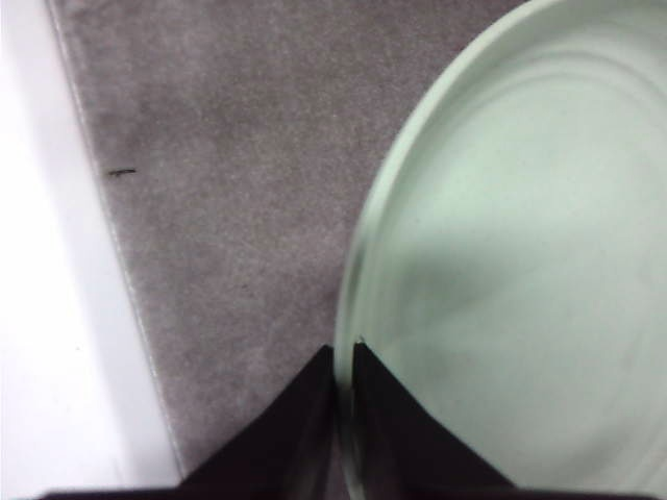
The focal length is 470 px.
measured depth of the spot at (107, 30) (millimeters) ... 157
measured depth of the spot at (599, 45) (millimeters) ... 145
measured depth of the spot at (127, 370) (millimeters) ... 157
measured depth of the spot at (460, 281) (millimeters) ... 159
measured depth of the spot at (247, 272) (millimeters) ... 166
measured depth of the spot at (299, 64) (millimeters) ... 171
